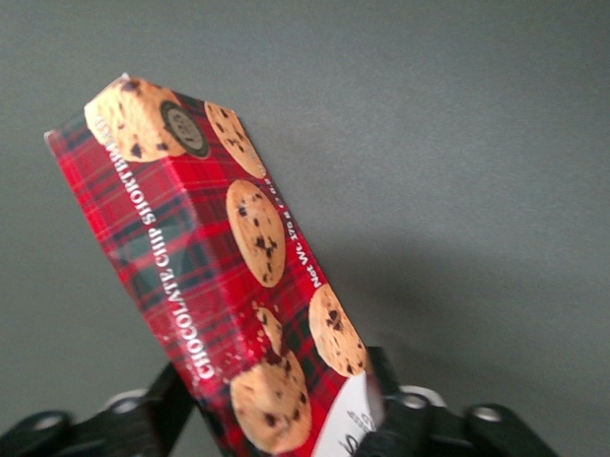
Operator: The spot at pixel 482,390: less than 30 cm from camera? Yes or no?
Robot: yes
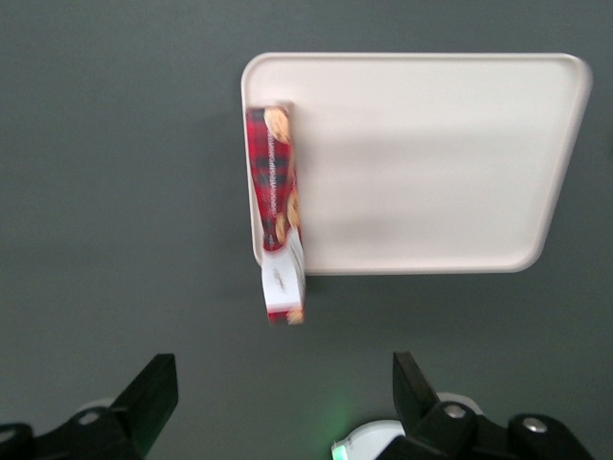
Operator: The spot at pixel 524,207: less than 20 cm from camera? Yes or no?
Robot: no
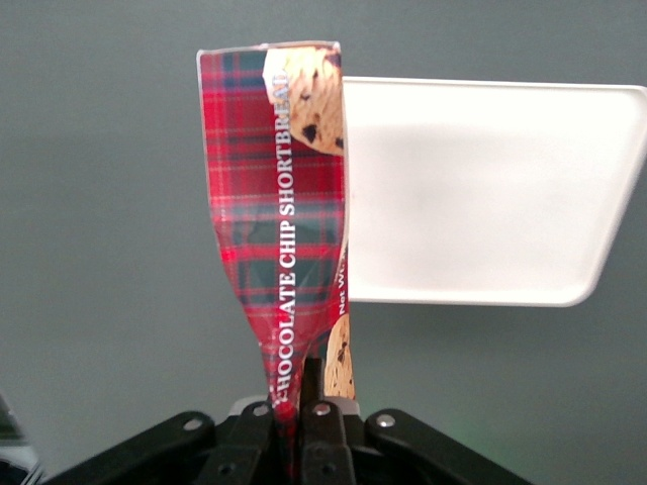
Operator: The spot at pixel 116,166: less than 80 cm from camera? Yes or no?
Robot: yes
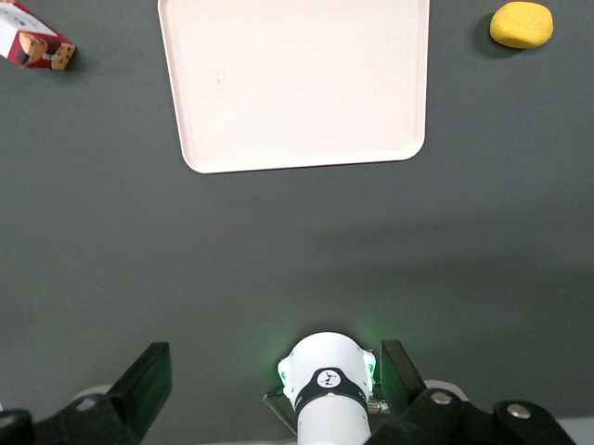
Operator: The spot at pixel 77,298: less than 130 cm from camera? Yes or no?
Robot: yes
